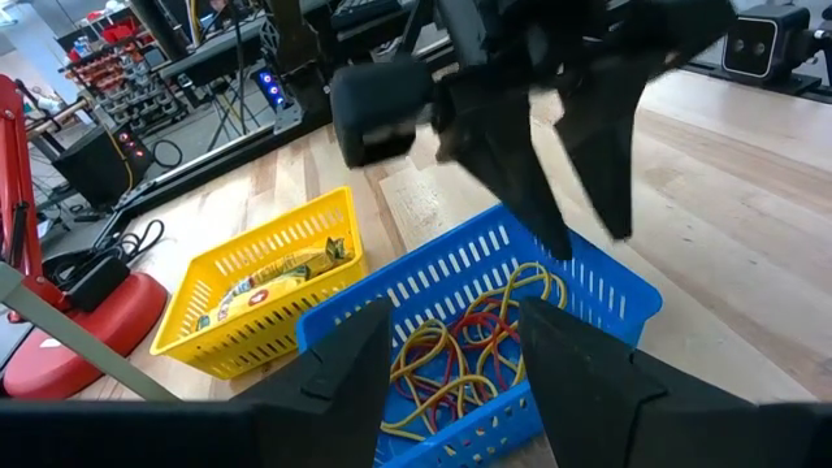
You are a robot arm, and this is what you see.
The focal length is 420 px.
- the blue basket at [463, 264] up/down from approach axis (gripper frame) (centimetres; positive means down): +5
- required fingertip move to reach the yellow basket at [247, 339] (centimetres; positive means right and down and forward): [-13, +11, +15]
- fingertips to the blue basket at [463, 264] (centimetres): 15
